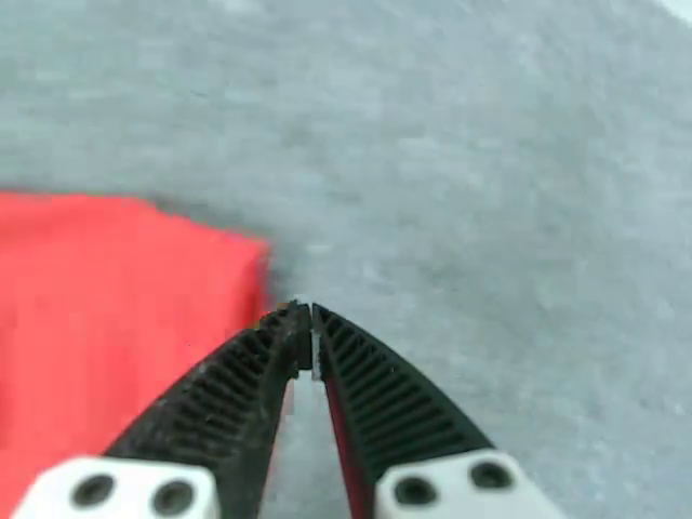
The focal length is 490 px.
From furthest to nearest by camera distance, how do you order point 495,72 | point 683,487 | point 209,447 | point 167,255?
point 683,487
point 495,72
point 167,255
point 209,447

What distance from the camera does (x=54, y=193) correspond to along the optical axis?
0.616 ft

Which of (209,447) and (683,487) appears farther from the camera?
(683,487)

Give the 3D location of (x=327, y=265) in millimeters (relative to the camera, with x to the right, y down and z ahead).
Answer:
(-6, 6, 213)

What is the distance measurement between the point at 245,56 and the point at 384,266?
106mm

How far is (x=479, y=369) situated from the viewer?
235mm

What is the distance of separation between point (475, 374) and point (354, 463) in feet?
0.526

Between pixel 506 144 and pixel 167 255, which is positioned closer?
pixel 167 255

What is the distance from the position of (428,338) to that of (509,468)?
150mm

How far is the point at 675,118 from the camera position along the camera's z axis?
0.257 m

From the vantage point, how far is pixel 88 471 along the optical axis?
0.247 feet

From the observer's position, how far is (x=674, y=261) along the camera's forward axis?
0.857 ft

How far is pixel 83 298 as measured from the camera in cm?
19.2

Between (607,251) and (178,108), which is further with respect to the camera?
(607,251)

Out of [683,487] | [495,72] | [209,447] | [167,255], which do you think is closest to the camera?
[209,447]

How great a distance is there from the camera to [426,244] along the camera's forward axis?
224 millimetres

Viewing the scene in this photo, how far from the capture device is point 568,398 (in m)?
0.250

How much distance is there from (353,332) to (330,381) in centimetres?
1.5

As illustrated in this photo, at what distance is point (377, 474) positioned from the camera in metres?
0.081

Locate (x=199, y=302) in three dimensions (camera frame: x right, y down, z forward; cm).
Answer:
(-5.7, 2.0, 20.0)

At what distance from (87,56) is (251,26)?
64mm

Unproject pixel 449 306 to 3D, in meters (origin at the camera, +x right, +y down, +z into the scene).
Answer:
(0.051, 0.025, 0.229)

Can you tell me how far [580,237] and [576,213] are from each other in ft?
0.040
